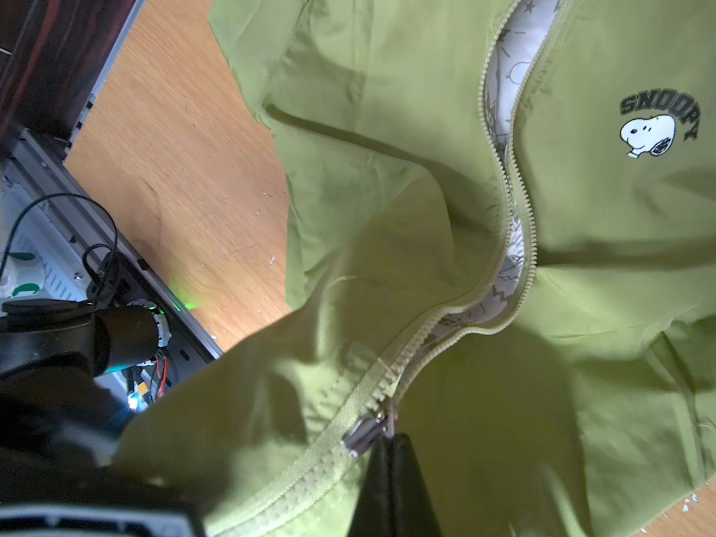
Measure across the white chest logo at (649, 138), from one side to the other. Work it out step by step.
True size ≈ 2.4 cm
Opposite edges: (646, 119), (652, 155)
Size in the image = √((652 - 646)² + (155 - 119)²) = 36 px
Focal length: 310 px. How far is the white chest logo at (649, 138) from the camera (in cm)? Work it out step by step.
Distance from the camera = focal length · true size / size in the image = 310 · 2.4 / 36 = 20.7 cm
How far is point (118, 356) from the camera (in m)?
0.304
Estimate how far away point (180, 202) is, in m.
0.359
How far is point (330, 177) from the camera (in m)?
0.274
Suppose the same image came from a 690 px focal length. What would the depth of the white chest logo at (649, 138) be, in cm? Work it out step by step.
Distance from the camera = focal length · true size / size in the image = 690 · 2.4 / 36 = 46.0 cm
